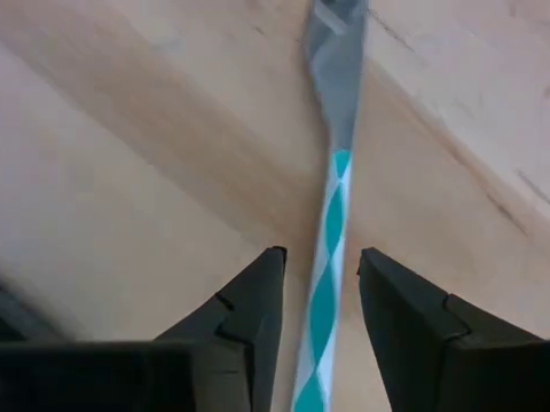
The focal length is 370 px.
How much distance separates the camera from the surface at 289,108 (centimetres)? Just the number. 12
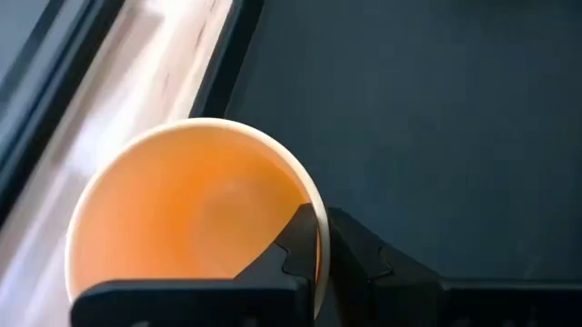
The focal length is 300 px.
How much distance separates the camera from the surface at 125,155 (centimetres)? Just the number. 11
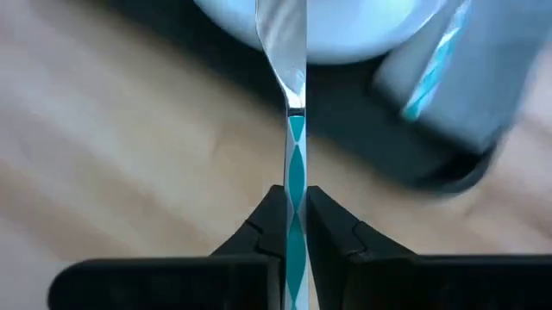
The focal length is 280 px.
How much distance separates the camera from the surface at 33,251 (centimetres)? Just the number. 21
